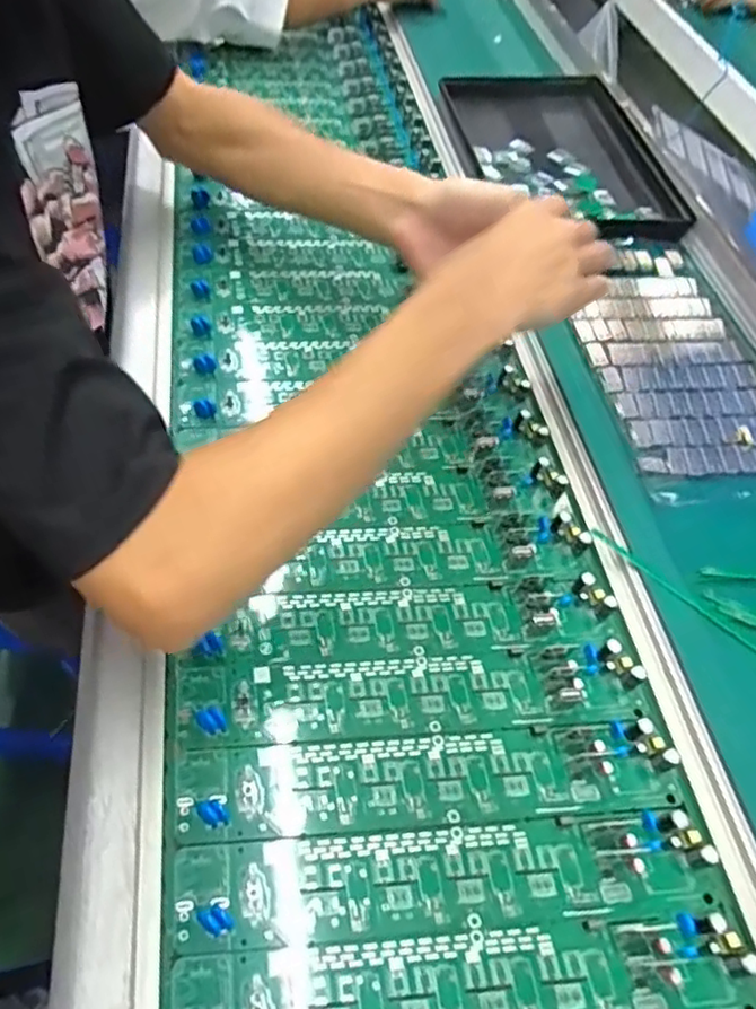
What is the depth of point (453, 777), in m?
0.377
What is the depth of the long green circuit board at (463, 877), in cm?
35.5
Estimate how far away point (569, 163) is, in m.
0.728
